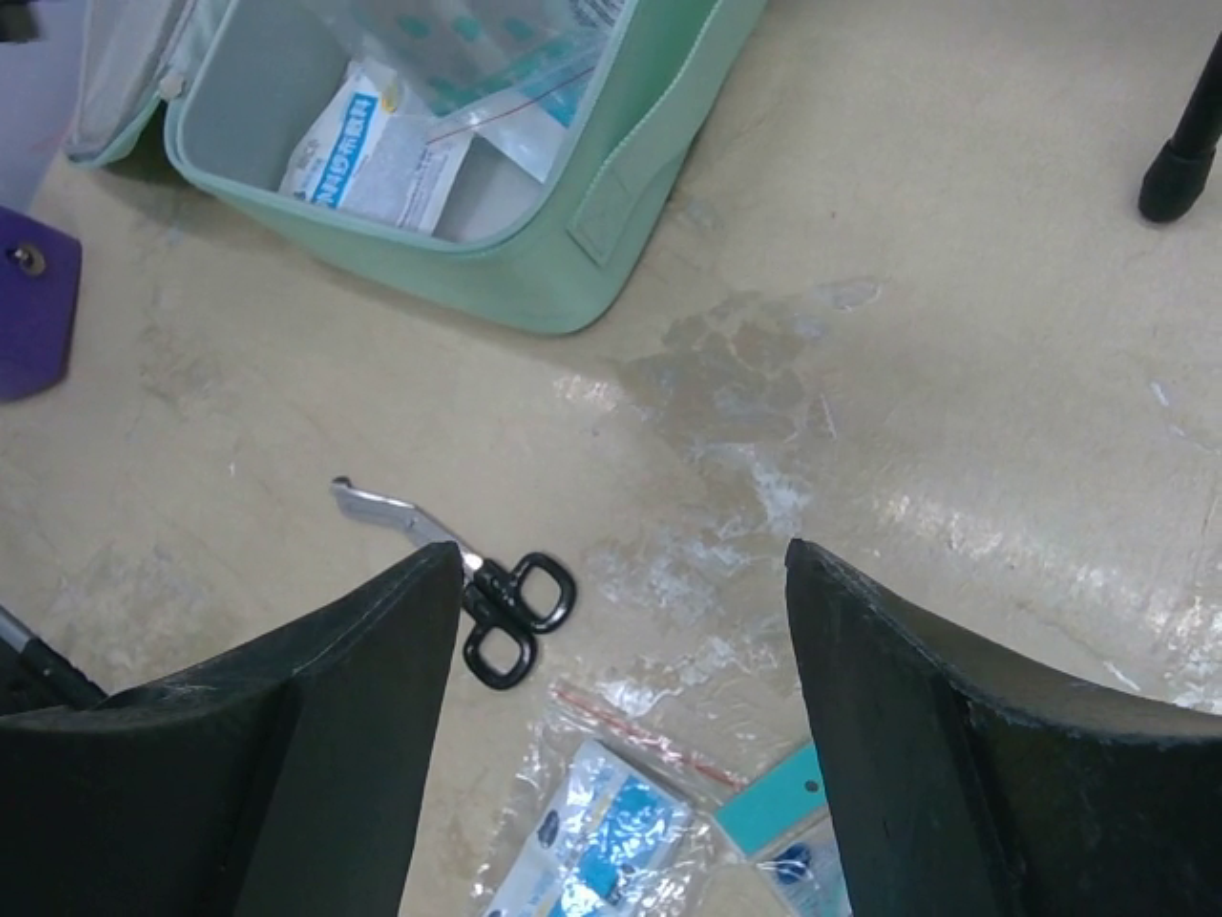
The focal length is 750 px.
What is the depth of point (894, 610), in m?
0.10
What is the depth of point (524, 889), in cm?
30.0
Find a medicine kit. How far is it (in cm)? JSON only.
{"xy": [554, 167], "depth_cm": 26.7}
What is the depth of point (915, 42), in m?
0.32
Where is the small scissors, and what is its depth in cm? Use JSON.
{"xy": [493, 600], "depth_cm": 33.3}
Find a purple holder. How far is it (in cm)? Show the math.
Pixel: (41, 258)
Endpoints: (41, 224), (41, 390)
Size in the image = 390 - 224 = 166 px
Real size: about 10.5 cm
Distance from the camera = focal length * real size / size in the image = 750 * 10.5 / 166 = 47.4 cm
